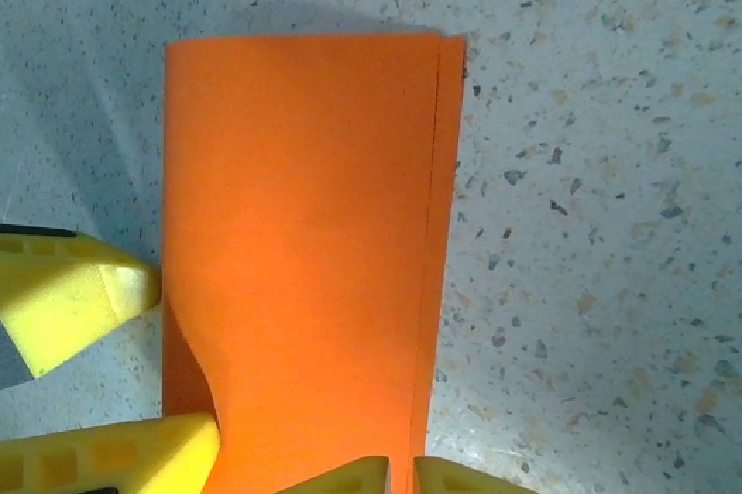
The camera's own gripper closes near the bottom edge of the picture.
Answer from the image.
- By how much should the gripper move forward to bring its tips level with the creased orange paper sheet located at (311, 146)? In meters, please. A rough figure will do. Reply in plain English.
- Along where the gripper points, the separation between its tips and the creased orange paper sheet located at (311, 146) is 0.07m.
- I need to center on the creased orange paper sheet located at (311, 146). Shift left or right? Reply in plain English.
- Aligning the TCP with the creased orange paper sheet located at (311, 146) requires a shift to the left.
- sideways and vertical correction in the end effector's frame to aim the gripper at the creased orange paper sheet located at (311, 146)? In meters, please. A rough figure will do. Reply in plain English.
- In the gripper's own frame, pointing the fingers straight at the creased orange paper sheet located at (311, 146) calls for a shift of 0.02m to the left and 0.04m up.
